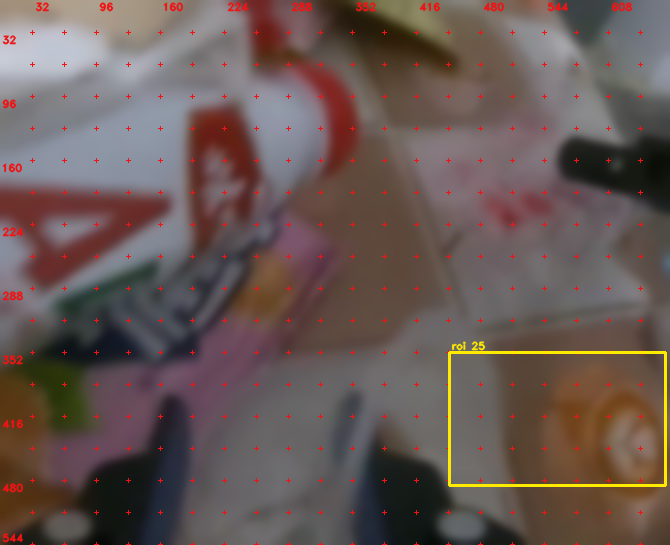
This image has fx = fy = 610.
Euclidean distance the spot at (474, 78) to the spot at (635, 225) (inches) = 4.3
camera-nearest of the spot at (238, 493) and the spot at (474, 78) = spot at (238, 493)
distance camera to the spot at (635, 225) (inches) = 10.8
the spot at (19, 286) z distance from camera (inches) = 4.1
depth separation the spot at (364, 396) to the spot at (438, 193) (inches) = 2.1
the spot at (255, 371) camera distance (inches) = 7.2
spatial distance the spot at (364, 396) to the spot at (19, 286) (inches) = 4.7
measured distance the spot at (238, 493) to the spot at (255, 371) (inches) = 1.5
